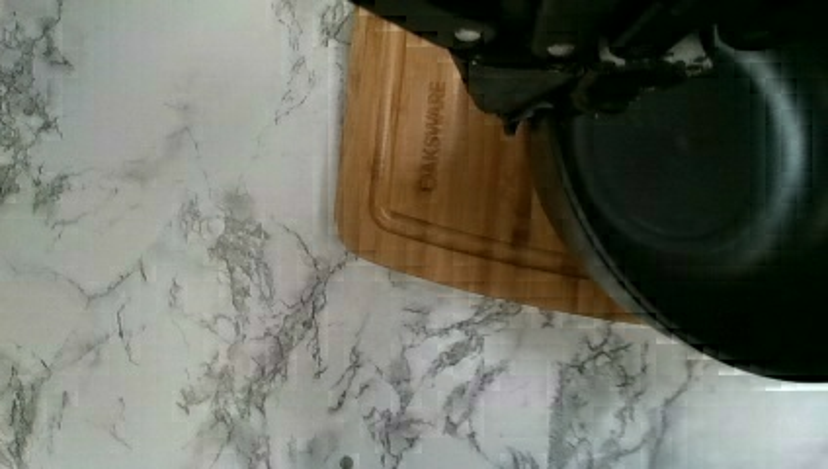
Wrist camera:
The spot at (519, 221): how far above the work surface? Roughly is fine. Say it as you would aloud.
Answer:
Two centimetres
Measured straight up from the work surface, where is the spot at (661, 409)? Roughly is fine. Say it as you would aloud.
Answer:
Zero centimetres
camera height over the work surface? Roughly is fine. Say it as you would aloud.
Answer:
Twenty-eight centimetres
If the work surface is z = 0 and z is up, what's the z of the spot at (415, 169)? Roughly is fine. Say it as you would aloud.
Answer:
Two centimetres
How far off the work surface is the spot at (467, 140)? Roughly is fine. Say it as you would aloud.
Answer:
Two centimetres
